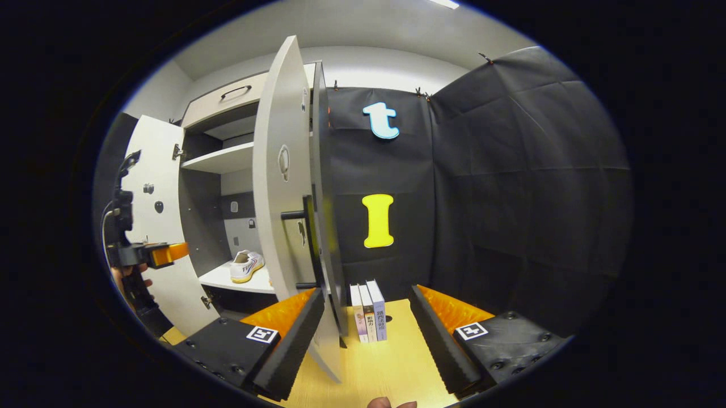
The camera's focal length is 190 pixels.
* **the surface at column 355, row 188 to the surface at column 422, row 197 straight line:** 0.398 metres
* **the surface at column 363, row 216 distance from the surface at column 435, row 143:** 0.676 metres
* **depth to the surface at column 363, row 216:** 0.972 metres
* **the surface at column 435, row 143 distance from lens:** 1.007 metres
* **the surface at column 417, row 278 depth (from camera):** 1.052 metres
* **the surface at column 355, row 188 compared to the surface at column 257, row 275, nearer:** The surface at column 257, row 275
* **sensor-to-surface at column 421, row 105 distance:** 1.013 metres
